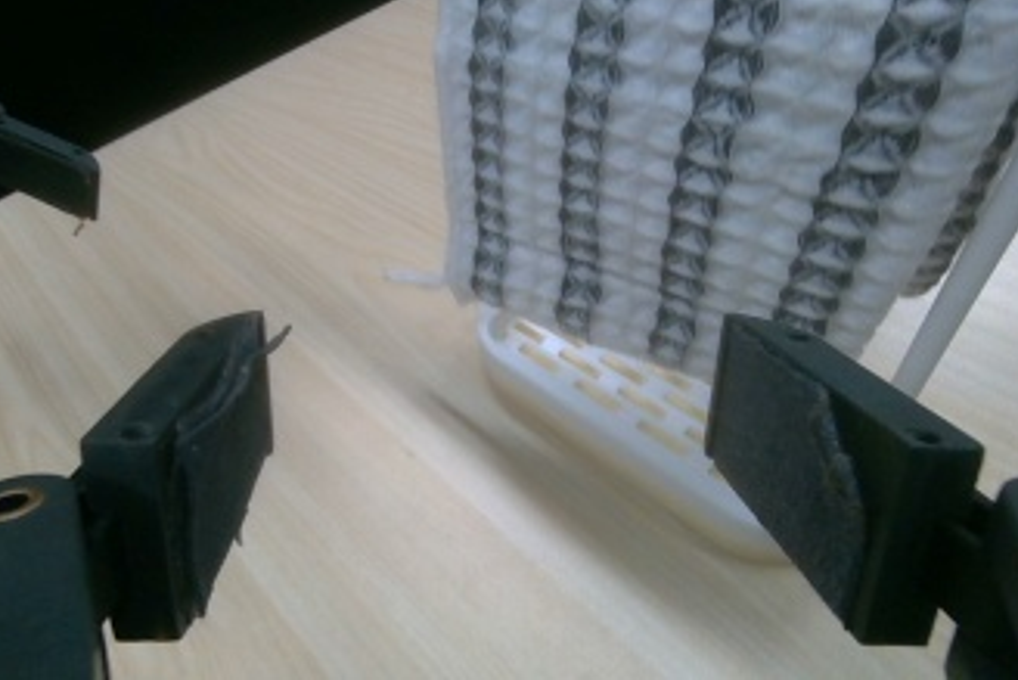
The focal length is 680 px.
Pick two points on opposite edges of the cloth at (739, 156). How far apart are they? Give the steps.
Actual size ≈ 14.6 cm
Opposite edges: (445, 156), (1007, 156)
Size in pixels = 1007 - 445 = 562 px
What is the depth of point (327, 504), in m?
0.278
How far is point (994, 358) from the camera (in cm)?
27.6
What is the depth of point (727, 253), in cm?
18.3
